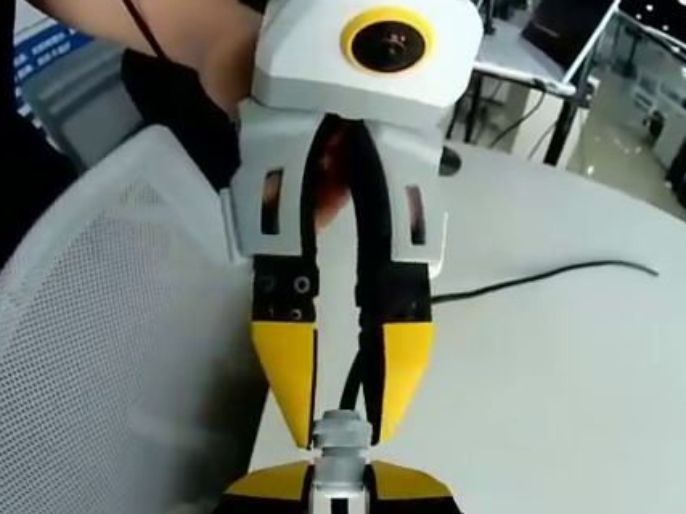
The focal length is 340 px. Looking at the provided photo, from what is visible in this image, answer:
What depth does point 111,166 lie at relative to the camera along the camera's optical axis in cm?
21.3

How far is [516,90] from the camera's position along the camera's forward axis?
1744 mm

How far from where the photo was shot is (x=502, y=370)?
262 millimetres

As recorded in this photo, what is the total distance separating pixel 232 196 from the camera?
111 mm

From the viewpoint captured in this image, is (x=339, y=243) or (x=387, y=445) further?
(x=339, y=243)

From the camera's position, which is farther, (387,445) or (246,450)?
(246,450)

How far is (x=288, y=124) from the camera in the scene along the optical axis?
0.117 metres

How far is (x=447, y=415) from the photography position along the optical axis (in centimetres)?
23.7

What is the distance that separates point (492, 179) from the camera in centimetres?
45.5

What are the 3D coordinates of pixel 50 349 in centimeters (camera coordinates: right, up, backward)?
(-19.9, -5.5, -16.1)

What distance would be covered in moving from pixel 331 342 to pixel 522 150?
6.262 feet

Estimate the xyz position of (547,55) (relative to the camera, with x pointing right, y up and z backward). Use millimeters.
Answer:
(363, 373, -448)

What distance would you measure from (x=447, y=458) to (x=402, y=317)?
0.169 meters

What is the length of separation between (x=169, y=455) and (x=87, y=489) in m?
0.078

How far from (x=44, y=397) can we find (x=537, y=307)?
1.424ft

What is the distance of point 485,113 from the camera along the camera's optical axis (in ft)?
7.014

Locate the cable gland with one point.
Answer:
[343, 439]
